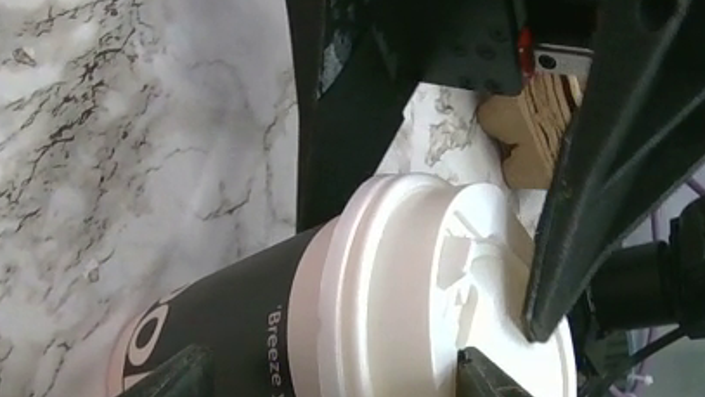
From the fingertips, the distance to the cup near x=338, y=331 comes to 14 mm.
